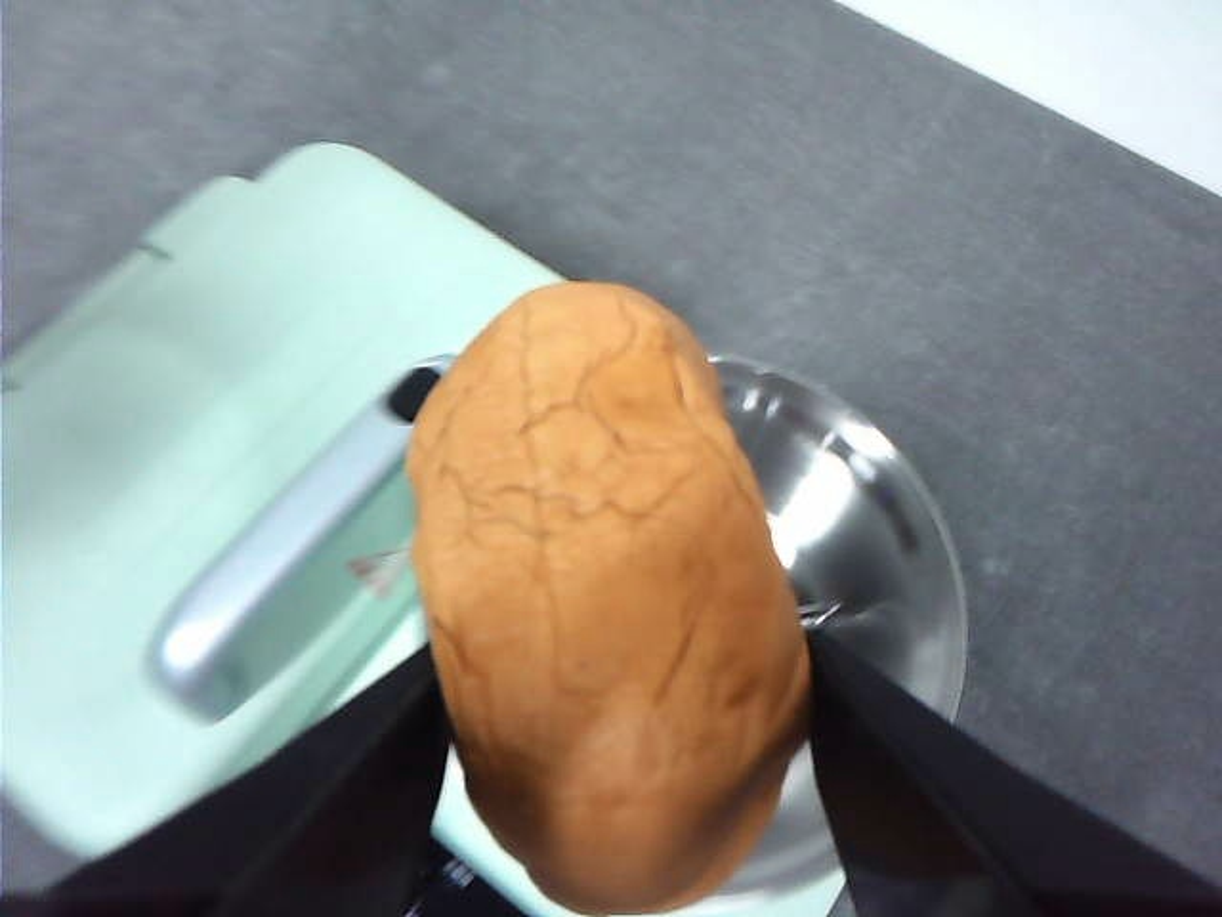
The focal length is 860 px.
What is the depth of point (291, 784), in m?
0.083
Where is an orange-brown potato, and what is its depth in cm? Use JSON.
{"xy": [621, 650], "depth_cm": 8.7}
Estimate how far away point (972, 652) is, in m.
0.387
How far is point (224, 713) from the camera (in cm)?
27.5
